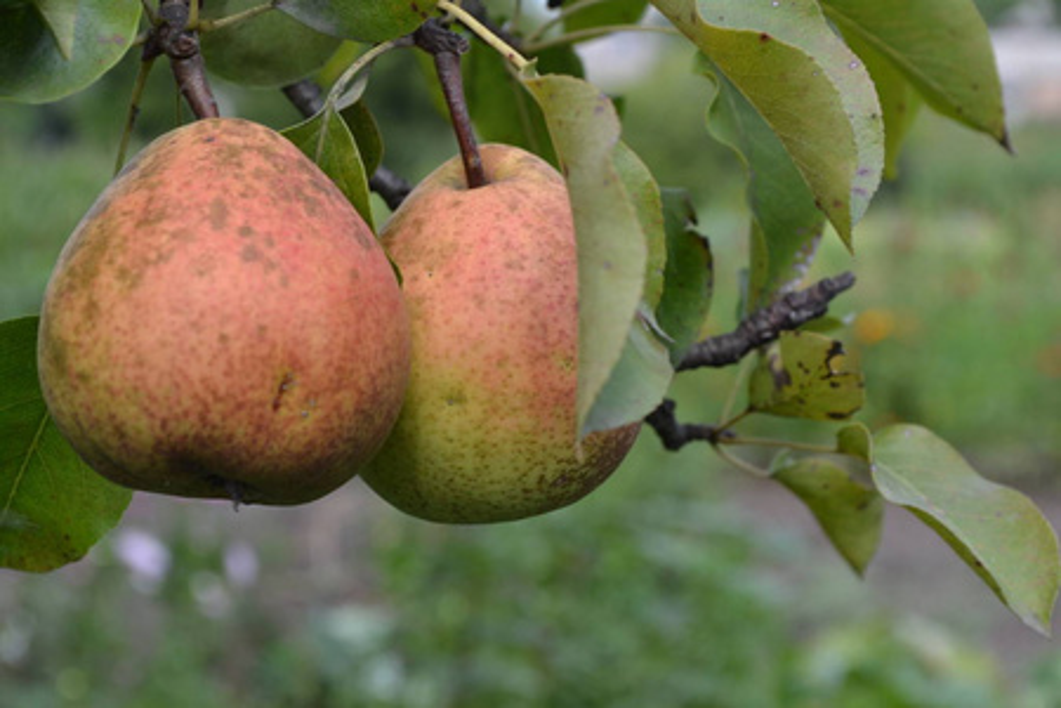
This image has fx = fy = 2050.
Give me the depth of the surface at [267, 307].
Answer: 41.2 cm or so.
how far is the green leaf at [595, 223] from the surface at [194, 477] in real life
Answer: My estimate is 10.2 cm.
Depth to the green leaf at [595, 223], please.
Answer: Its depth is about 39.5 cm.
Tell me how far into the scene the surface at [496, 348] sits, measured from the camera.
Answer: 45.1 cm.
For this image, determine the depth of the surface at [194, 477].
Answer: It's roughly 42.7 cm from the lens.
distance camera the surface at [8, 46]
Answer: Roughly 46.2 cm from the viewpoint.
